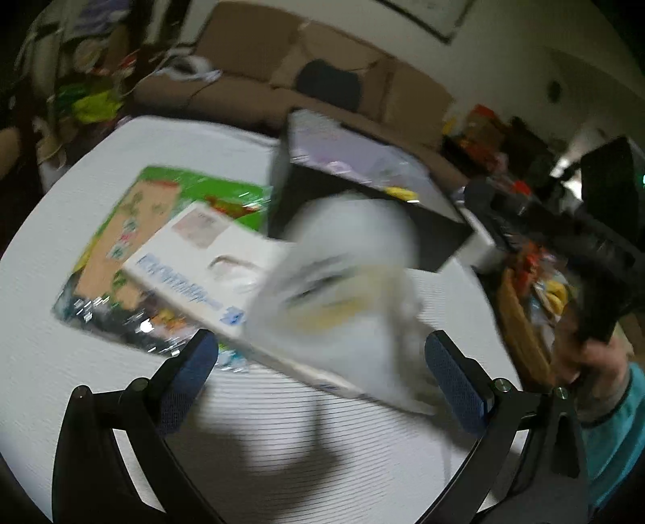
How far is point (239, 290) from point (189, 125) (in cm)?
43.8

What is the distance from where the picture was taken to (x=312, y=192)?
0.917ft

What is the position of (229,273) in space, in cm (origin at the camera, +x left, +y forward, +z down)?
(9.3, 24.1, 1.3)

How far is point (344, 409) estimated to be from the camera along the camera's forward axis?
21.1 centimetres

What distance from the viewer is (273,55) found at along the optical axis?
103.7cm

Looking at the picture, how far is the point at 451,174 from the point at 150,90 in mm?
1592

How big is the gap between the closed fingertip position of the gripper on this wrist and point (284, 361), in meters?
0.094

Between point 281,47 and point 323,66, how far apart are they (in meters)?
0.275

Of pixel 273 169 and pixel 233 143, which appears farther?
pixel 233 143

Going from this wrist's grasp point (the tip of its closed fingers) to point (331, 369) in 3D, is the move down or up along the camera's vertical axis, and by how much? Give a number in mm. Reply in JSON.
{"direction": "down", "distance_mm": 64}

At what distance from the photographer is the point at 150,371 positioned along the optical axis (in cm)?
16.2

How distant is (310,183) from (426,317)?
254 mm

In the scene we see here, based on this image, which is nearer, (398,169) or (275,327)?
(275,327)

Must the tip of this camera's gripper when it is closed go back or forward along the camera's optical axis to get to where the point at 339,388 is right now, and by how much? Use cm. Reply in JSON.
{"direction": "forward", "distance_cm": 7.8}

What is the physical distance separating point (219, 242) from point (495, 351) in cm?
48.4

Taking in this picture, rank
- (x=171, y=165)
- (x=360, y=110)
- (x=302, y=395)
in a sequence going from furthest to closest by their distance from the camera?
(x=360, y=110) → (x=171, y=165) → (x=302, y=395)

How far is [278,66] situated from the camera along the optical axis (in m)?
1.077

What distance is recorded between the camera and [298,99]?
3.359ft

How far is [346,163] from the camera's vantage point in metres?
0.546

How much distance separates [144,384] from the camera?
0.205ft

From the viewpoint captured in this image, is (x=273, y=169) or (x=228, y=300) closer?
(x=228, y=300)

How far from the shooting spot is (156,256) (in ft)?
0.676

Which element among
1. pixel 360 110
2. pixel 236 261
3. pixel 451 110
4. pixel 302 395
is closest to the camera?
pixel 302 395

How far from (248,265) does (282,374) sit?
11.8 cm

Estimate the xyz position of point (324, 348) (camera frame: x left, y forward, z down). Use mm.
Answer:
(-3, 212, 78)

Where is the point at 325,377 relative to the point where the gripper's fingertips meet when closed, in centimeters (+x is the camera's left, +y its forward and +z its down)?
(-0.4, 7.7, 7.1)

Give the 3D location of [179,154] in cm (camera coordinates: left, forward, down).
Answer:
(25.6, 36.8, -19.1)
